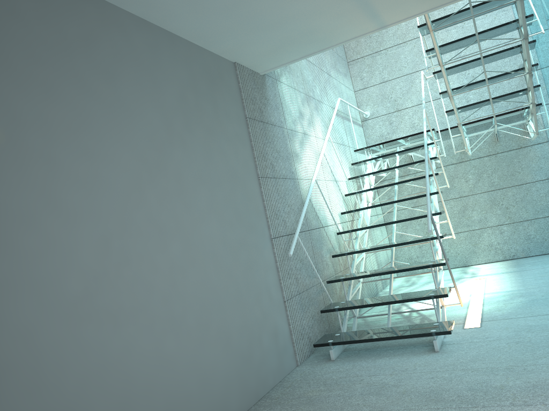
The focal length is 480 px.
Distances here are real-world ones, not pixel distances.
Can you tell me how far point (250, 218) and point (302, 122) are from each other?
147 centimetres

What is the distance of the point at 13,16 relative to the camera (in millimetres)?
1651

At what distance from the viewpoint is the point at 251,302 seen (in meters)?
2.65

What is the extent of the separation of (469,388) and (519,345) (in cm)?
60

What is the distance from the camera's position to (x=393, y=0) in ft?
8.95

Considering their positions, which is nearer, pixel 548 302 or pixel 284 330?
pixel 284 330

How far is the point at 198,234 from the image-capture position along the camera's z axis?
2.34 m

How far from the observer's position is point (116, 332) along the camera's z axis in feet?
5.71

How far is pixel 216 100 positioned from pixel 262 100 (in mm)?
654

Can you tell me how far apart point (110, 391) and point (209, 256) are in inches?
33.8

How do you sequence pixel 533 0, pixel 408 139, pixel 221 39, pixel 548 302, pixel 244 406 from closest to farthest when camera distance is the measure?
pixel 244 406 < pixel 221 39 < pixel 548 302 < pixel 533 0 < pixel 408 139

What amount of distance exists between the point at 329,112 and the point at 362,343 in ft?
8.38

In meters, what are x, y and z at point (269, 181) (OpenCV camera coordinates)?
(-0.03, -0.05, 3.19)

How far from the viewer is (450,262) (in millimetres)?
5662

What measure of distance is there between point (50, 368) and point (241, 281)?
1.24 m

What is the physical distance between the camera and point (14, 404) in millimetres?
1346

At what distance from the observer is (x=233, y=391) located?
2.30 meters

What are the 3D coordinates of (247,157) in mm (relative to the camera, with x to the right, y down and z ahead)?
(-169, -204, 3021)

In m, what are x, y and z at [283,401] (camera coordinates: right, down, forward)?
(0.04, 1.07, 2.39)

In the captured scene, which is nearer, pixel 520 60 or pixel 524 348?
pixel 524 348

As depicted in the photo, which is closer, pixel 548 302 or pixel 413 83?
pixel 548 302

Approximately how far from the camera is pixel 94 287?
5.56ft

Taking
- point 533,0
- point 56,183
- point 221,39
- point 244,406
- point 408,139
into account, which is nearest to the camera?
point 56,183
